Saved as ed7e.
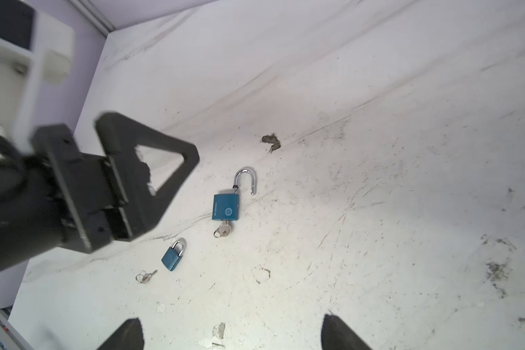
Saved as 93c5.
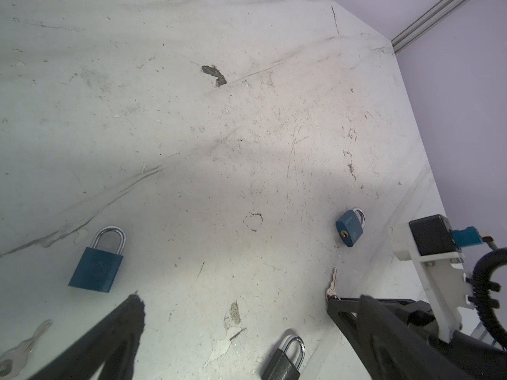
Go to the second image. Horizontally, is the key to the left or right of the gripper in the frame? left
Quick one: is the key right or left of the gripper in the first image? left
